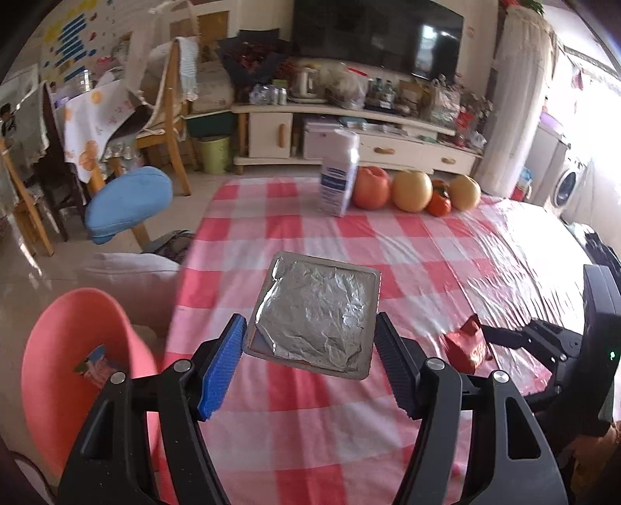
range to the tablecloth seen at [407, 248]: 14 in
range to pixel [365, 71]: 48 in
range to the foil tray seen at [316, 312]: 5 in
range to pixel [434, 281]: 12 in
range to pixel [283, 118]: 46 in
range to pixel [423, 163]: 57 in
